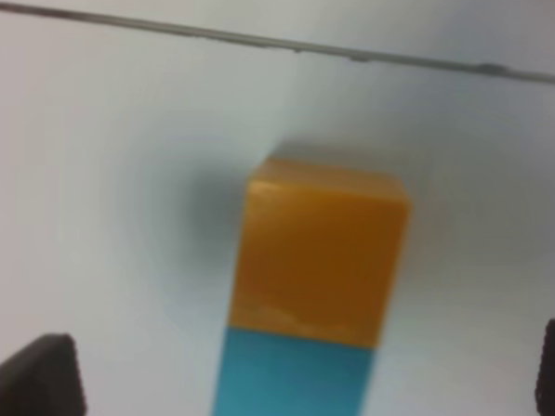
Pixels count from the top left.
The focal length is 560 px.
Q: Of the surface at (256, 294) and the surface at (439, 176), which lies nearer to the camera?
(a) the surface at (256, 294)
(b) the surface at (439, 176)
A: (a) the surface at (256, 294)
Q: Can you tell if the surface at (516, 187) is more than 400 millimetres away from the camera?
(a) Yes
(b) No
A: (b) No
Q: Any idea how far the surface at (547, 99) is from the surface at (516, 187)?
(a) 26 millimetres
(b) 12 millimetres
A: (a) 26 millimetres
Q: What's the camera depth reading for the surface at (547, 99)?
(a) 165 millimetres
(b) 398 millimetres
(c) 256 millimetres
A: (a) 165 millimetres
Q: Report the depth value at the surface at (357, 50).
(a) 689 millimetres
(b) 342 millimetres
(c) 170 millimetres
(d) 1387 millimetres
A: (c) 170 millimetres
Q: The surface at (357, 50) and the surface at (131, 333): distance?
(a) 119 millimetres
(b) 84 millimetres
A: (a) 119 millimetres
